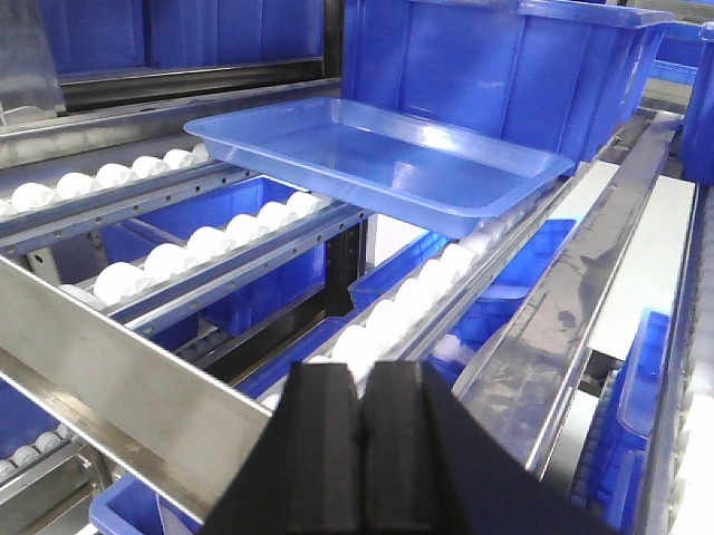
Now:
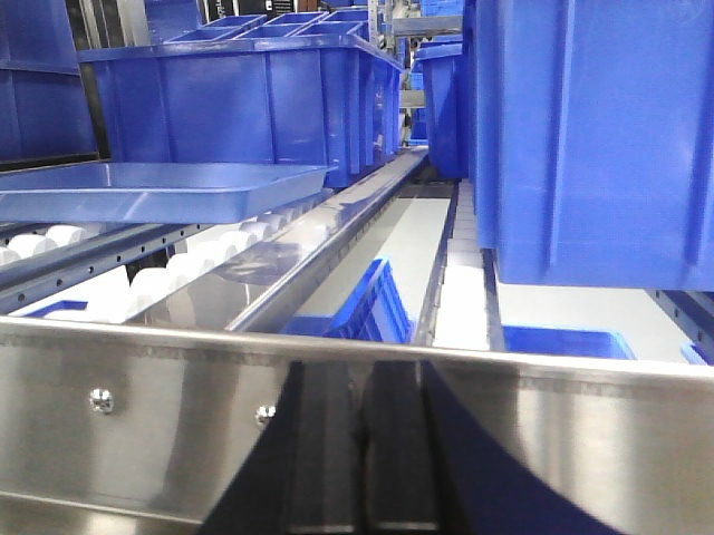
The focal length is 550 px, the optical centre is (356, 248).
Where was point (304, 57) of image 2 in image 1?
[570, 28]
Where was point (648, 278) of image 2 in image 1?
out of view
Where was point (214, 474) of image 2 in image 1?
out of view
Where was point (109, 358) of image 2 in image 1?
hidden
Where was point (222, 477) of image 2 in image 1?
out of view
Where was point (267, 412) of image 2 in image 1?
out of view
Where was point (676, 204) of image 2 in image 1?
out of view
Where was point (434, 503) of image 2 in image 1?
on the gripper
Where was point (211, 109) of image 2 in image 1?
[451, 63]
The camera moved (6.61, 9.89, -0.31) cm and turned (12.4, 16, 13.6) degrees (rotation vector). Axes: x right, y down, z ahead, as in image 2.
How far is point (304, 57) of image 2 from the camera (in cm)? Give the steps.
Same point in image 1: (570, 28)
Lens distortion: small
Without the rotation = (570, 28) rotated by (-12.4, -16, -13.6) degrees = (363, 143)
Disparity in y = 143 - 57 = 86 px
Pixels from centre = 143 - 248 = -105 px
Depth = (focal length * move down - pixels from centre * move ahead) / disparity = (550 * 9.89 - (-105) * (-0.31)) / 86 = (5439.5 - 32.55) / 86 = 5406.95 / 86 = 62.9 cm
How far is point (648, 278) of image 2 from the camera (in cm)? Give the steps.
Same point in image 1: out of view, so can't triangulate
Depth by eye: about 28.0 cm
